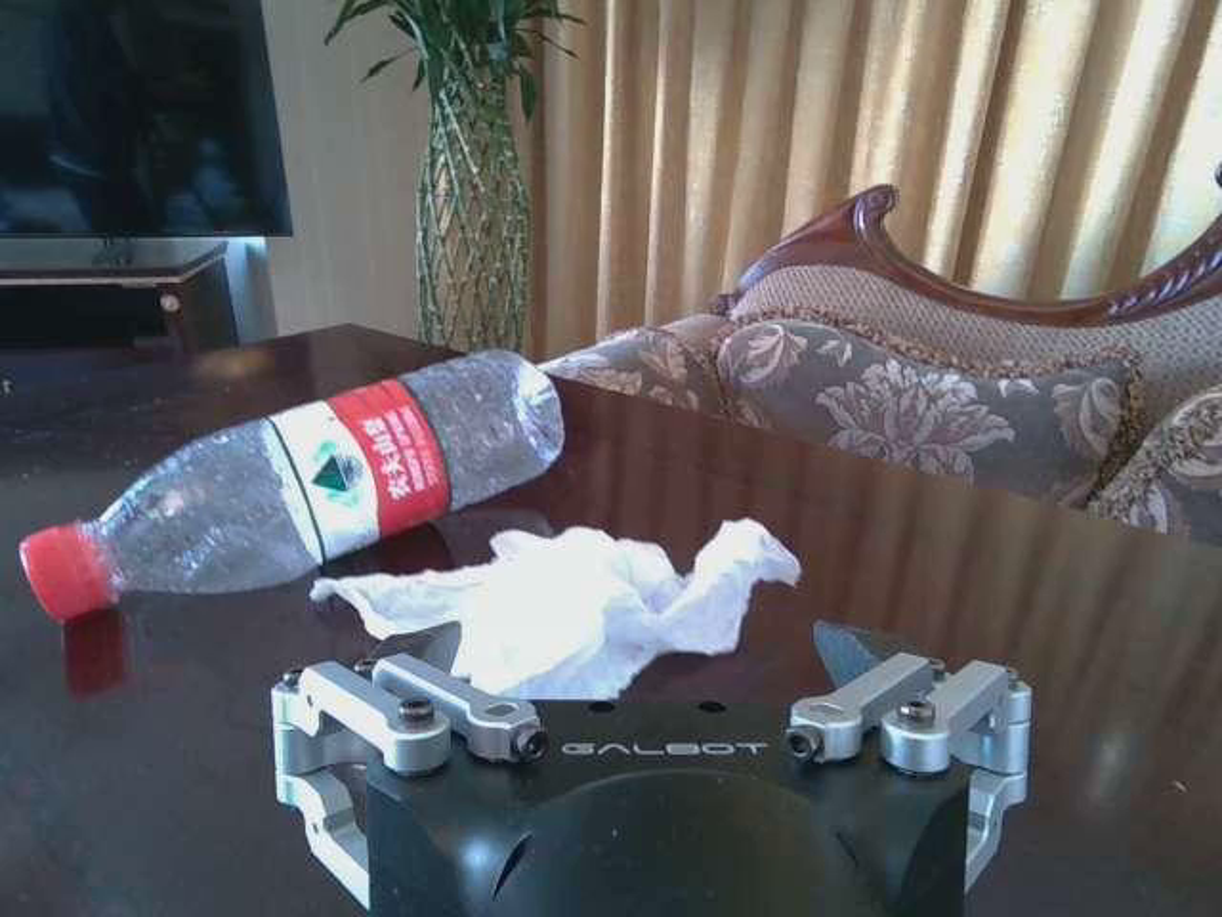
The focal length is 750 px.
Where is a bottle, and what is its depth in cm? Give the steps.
Pixel: (273, 495)
Edge pixels: (270, 417), (316, 566)
Span in pixels = sqrt((316 - 270)^2 + (566 - 417)^2) = 156 px
Physical span: about 6.2 cm
Distance from the camera = focal length * physical span / span in pixels = 750 * 6.2 / 156 = 29.8 cm
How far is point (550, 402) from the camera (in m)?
0.348
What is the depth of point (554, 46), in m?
2.365
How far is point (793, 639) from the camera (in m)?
0.269
